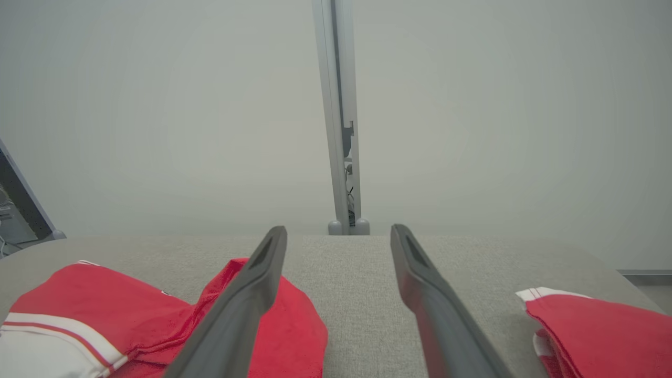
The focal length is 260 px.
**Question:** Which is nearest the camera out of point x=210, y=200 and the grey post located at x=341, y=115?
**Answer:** The grey post located at x=341, y=115.

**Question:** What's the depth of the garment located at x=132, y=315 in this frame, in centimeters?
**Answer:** Roughly 23.0 cm.

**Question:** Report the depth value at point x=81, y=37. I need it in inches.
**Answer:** The depth is 22.5 in.

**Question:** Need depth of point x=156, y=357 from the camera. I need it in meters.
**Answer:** It's 0.207 m away.

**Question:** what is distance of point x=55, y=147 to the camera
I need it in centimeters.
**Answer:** I'd say 71.6 cm.

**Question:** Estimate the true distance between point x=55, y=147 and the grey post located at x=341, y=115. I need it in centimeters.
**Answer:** Around 83.3 cm, point to point.

